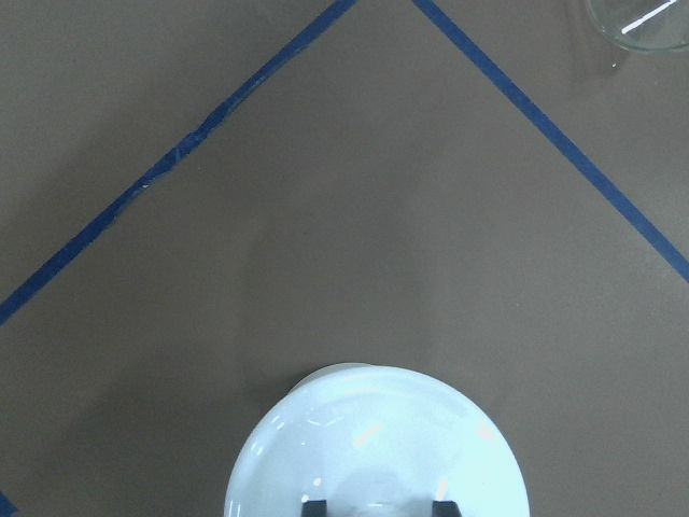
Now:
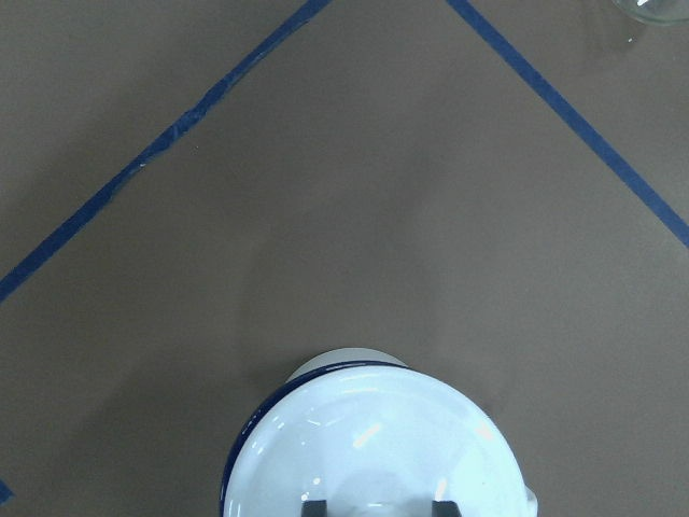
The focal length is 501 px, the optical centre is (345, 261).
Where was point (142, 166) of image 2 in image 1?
[145, 187]
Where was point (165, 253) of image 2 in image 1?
[167, 271]
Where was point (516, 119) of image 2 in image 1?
[505, 141]
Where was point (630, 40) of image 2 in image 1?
[614, 66]
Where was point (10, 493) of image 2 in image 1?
[13, 508]
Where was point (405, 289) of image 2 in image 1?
[400, 305]
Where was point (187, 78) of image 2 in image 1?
[189, 101]
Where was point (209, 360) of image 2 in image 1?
[211, 375]
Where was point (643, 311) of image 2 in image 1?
[628, 325]
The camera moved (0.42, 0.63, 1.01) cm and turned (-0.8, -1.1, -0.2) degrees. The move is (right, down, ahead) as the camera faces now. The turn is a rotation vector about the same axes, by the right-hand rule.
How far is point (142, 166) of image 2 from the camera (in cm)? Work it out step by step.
In image 1: (145, 187)
Lens distortion: small
With the camera's turn undone = (145, 187) rotated by (0.8, 1.1, 0.2) degrees = (156, 180)
Shift in x = 156 - 142 = 14 px
Pixels from centre = 156 - 345 = -189 px
Depth = (focal length * move right - pixels from centre * move ahead) / shift = (501 * 0.42 - (-189) * 1.01) / 14 = (210.42 - (-190.89)) / 14 = 401.31 / 14 = 28.7 cm
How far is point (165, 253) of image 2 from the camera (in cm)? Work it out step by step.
In image 1: (167, 271)
Lens distortion: small
With the camera's turn undone = (167, 271) rotated by (0.8, 1.1, 0.2) degrees = (178, 263)
Shift in x = 178 - 165 = 13 px
Pixels from centre = 178 - 345 = -167 px
Depth = (focal length * move right - pixels from centre * move ahead) / shift = (501 * 0.42 - (-167) * 1.01) / 13 = (210.42 - (-168.67)) / 13 = 379.09 / 13 = 29.2 cm
